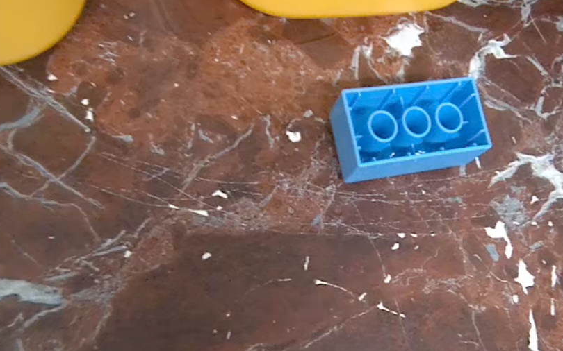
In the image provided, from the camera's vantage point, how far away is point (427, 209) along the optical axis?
219mm

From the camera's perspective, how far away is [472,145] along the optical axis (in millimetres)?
216

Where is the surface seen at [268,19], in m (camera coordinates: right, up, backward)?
(-0.005, 0.065, -0.234)

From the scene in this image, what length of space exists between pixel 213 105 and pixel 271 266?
7.1cm

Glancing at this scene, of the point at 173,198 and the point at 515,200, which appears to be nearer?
the point at 173,198

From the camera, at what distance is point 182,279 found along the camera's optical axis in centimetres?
18.7

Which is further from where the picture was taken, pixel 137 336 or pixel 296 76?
pixel 296 76

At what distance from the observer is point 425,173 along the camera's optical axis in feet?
0.74

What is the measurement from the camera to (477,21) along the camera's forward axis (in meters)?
0.26

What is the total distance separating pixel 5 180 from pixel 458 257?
194mm

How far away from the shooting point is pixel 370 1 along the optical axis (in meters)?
0.22

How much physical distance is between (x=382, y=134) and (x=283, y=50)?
0.197 feet

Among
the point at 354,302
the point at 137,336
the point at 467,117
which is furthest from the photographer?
the point at 467,117

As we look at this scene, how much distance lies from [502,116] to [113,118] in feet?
0.61

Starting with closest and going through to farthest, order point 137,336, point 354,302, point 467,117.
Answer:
point 137,336
point 354,302
point 467,117

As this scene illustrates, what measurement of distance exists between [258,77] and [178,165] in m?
0.05

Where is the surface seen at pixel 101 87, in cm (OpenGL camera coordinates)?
(-7.4, 3.2, -20.8)

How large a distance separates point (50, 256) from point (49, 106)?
0.189 feet

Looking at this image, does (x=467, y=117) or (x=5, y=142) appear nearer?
(x=5, y=142)

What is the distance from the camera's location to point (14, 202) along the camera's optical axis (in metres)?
0.19

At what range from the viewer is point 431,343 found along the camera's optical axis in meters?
0.20

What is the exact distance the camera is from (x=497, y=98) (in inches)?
9.72

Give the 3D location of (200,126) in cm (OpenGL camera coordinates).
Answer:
(-3.4, 1.8, -21.0)
